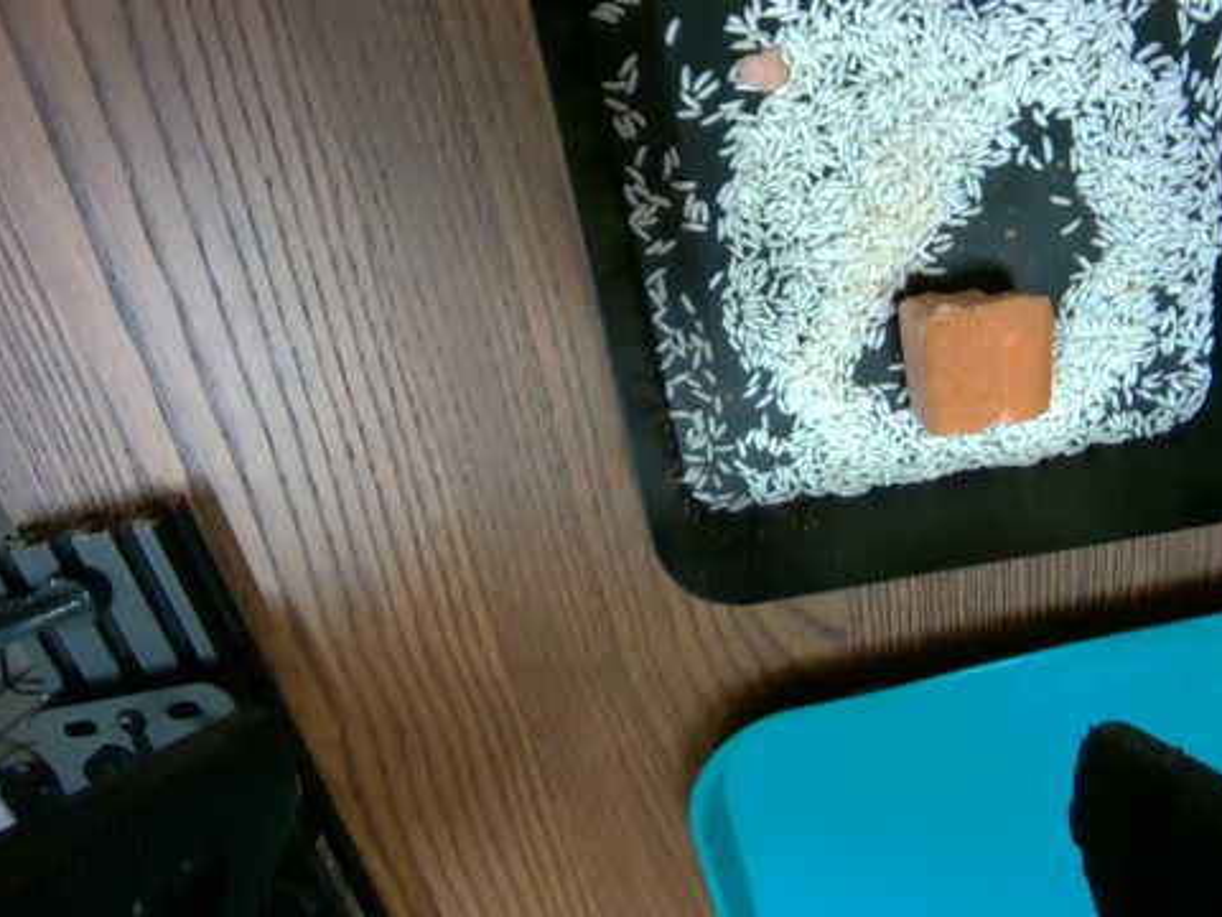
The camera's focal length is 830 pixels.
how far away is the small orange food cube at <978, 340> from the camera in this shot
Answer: 22.2 cm
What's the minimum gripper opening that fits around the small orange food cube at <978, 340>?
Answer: 3.9 cm
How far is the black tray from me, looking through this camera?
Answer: 26.3 cm
